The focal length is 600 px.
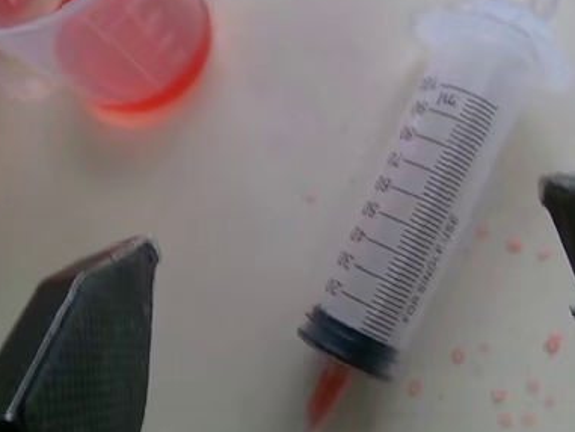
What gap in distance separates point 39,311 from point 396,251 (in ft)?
0.485

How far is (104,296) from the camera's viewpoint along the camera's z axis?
8.0 centimetres

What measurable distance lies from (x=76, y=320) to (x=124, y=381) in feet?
0.050

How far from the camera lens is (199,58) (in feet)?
0.822

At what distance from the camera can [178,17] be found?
23.0cm

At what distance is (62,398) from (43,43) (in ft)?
0.504

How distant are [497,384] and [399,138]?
99mm

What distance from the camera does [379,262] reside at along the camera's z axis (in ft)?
0.668

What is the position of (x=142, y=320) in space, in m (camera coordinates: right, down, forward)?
(-0.023, 0.017, 0.094)

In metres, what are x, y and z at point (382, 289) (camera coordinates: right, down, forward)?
(0.033, 0.025, 0.202)

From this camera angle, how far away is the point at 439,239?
20.3 cm

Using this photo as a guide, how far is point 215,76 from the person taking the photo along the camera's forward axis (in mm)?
256

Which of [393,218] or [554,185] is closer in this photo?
[554,185]

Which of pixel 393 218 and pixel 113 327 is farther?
pixel 393 218

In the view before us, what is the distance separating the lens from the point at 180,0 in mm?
233

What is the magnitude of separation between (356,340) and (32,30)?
14.4cm

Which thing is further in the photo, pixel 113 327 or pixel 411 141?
pixel 411 141

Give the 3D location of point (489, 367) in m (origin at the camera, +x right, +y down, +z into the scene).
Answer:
(0.076, 0.057, 0.221)

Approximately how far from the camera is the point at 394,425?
0.729 feet

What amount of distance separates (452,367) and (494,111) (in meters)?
0.096

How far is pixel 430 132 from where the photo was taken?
203 millimetres
